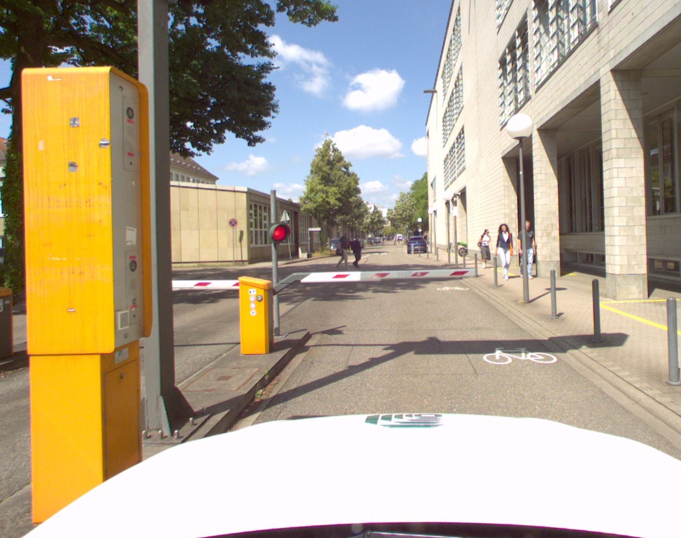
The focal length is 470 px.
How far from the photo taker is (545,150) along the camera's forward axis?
14.3 m

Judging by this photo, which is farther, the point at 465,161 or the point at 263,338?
the point at 465,161

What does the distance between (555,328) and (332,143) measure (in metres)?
41.3

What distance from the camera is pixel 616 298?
923 cm

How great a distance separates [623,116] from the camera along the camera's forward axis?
8976 millimetres

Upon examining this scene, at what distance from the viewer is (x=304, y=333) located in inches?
277

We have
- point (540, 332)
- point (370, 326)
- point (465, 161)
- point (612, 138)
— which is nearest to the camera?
point (540, 332)

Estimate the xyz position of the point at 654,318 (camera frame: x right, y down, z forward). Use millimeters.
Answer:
(5087, 803, 7142)

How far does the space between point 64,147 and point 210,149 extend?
18266 millimetres

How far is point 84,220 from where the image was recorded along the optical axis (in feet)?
8.34

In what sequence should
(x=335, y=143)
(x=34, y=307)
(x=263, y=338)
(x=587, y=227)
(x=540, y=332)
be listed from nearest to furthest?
(x=34, y=307)
(x=263, y=338)
(x=540, y=332)
(x=587, y=227)
(x=335, y=143)

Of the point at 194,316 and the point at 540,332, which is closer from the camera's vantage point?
the point at 540,332

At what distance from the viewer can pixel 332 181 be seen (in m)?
48.0

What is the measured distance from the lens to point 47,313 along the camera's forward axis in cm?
262

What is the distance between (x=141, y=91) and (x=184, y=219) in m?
31.0

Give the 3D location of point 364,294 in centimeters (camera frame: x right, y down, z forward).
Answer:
(70, 63, 1244)

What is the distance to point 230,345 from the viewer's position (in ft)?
22.7

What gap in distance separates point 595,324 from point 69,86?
6221 millimetres

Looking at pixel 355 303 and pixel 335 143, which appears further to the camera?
pixel 335 143

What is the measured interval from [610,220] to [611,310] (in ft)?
7.61

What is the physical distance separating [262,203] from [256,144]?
16.5 m

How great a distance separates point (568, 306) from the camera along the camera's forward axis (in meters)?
8.84

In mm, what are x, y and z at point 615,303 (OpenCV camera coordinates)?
(5421, 685, 8759)
